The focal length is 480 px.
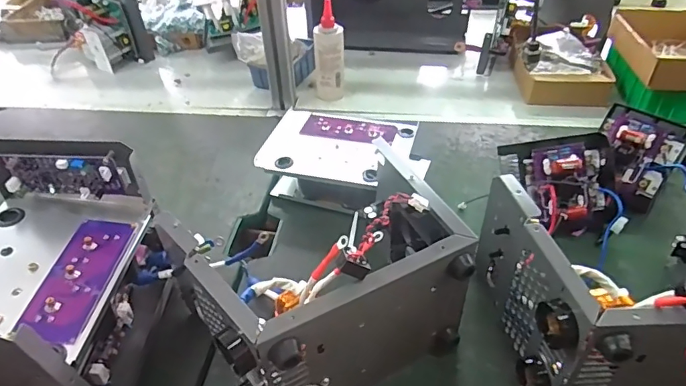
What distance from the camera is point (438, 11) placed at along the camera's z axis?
1.040m

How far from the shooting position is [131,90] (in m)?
0.985

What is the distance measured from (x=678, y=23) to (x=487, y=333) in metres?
0.738

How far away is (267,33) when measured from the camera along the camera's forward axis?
0.785m

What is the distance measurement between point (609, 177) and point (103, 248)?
57.7 centimetres

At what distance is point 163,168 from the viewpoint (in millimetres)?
749

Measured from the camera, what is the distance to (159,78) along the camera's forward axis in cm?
103.2

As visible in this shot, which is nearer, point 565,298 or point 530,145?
point 565,298

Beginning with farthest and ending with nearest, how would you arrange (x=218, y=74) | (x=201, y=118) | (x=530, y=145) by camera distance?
(x=218, y=74) > (x=201, y=118) > (x=530, y=145)

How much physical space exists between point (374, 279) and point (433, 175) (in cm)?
35.5

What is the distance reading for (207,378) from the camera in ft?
1.586

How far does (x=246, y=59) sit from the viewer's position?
88.7cm

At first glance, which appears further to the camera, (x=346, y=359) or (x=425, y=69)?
(x=425, y=69)

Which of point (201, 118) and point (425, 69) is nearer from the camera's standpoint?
point (201, 118)

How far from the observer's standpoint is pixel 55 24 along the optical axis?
114.4 cm

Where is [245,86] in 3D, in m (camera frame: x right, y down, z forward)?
(-0.199, -0.218, 0.970)

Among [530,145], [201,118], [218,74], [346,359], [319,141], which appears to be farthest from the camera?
[218,74]

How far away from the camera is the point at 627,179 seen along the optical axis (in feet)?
2.073

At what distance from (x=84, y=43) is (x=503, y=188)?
3.171 feet

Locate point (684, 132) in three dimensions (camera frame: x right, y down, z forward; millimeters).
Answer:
(429, -76, 597)

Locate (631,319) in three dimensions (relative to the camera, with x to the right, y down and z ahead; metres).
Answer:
(0.209, 0.092, 0.344)

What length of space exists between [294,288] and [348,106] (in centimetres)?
52.1

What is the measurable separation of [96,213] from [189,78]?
1.932 feet
